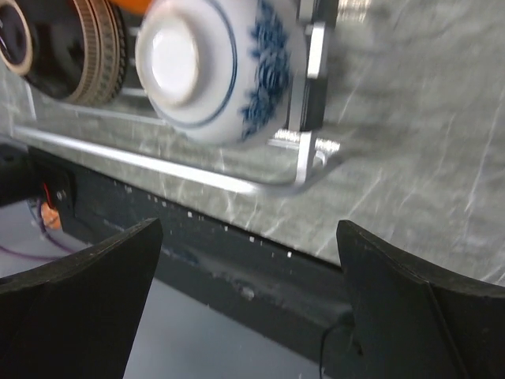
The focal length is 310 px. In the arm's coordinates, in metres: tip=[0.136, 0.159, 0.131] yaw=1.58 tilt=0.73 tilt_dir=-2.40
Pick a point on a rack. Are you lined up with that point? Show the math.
Rack: at (312, 13)
Going straight down, the gripper lands at: (332, 165)
Gap right in the image ≈ 0.010 m, ignoring height (the point only appears left of the landing spot because of the viewpoint)
Gap up in the image ≈ 0.095 m
Image right, in the arm's axes = (cos(yaw), sin(yaw)) = (cos(1.58), sin(1.58)) = (-0.009, 1.000)
Image up, in the arm's axes = (-sin(yaw), cos(yaw)) = (-1.000, -0.009)
Move = gap right * image right + gap up * image up = 0.010 * (-0.009, 1.000) + 0.095 * (-1.000, -0.009) = (-0.095, 0.009) m
Target = tip + move = (0.136, 0.159) + (-0.095, 0.009) = (0.041, 0.168) m
Distance to move = sqrt((-0.095)^2 + 0.009^2) = 0.095 m
Lined up (within 0.02 m)? 0.095 >= 0.02, so no
